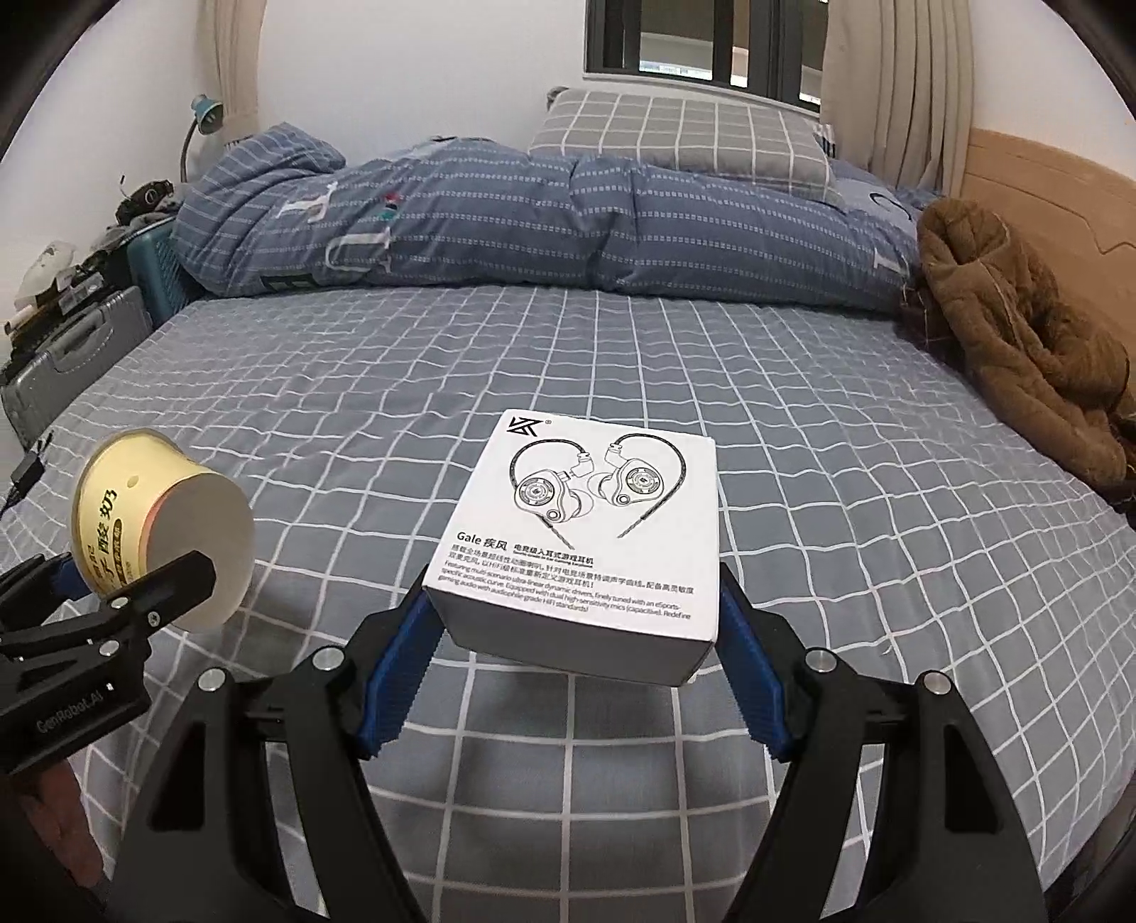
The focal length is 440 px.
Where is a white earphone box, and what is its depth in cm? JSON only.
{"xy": [577, 552], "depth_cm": 10.4}
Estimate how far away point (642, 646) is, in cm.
9.3
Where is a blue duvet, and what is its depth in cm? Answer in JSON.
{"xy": [451, 213], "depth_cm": 58.0}
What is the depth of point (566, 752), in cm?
16.3
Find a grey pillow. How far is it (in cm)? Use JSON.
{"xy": [755, 142], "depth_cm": 62.5}
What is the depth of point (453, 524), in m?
0.11
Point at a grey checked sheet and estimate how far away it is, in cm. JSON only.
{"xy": [909, 533], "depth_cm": 26.0}
